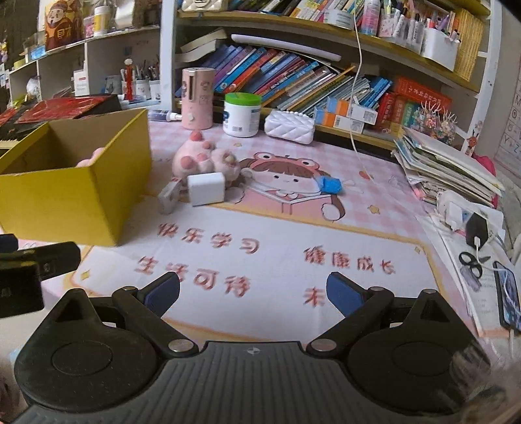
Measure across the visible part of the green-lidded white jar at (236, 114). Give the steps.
True span ≈ 9.3 cm
Edges: (222, 113), (260, 116)
Span in the image = √((260 - 222)² + (116 - 113)²) = 38 px
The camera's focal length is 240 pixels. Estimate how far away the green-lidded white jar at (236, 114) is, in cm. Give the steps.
Depth = focal length × true span / span in the image = 240 × 9.3 / 38 = 58.7 cm
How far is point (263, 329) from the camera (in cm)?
22.6
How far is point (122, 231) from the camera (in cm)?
30.4
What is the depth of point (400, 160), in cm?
52.9
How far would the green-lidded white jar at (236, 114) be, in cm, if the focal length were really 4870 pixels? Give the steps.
Depth = focal length × true span / span in the image = 4870 × 9.3 / 38 = 1191.9 cm
